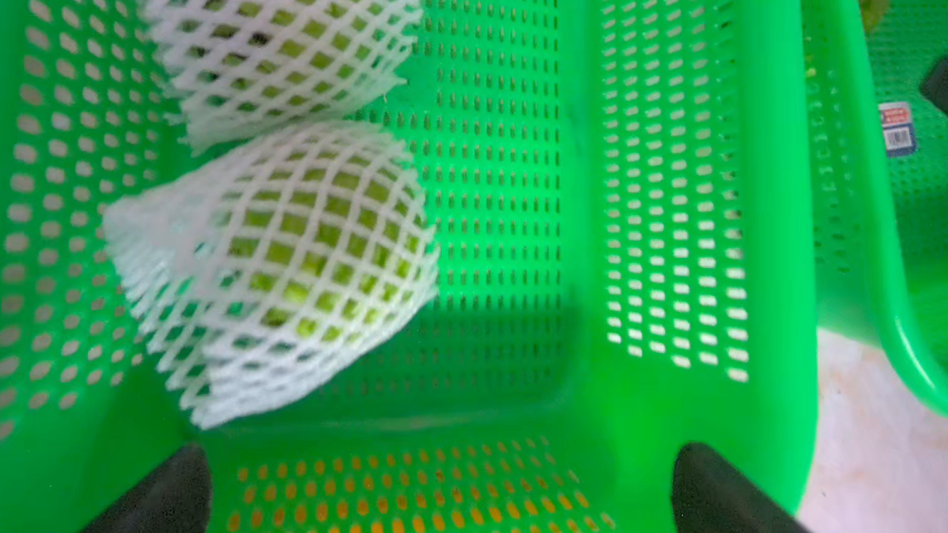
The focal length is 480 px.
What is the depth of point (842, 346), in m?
0.31
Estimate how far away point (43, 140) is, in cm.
12.6
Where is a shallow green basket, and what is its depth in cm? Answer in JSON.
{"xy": [454, 492], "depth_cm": 18.8}
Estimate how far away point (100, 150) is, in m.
0.14
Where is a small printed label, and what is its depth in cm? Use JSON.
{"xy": [898, 120], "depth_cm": 33.2}
